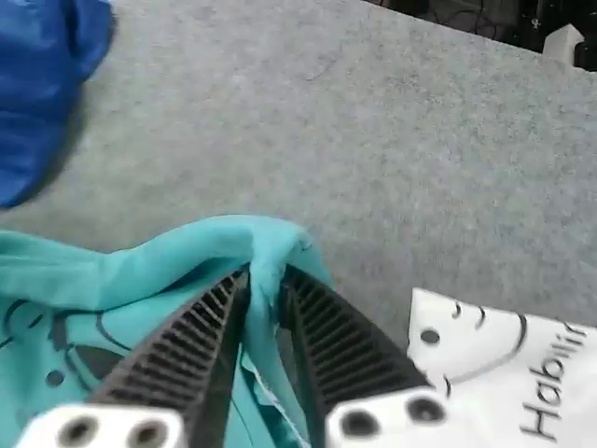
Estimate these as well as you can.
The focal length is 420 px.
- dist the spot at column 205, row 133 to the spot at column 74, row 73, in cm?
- approximately 10.7 centimetres
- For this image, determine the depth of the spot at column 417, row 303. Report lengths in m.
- approximately 0.273 metres
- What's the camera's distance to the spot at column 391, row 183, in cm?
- approximately 31.5 centimetres
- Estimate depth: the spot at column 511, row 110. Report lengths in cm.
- approximately 34.0 centimetres
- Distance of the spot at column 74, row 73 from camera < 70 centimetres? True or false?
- true
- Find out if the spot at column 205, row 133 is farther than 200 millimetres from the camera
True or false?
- true
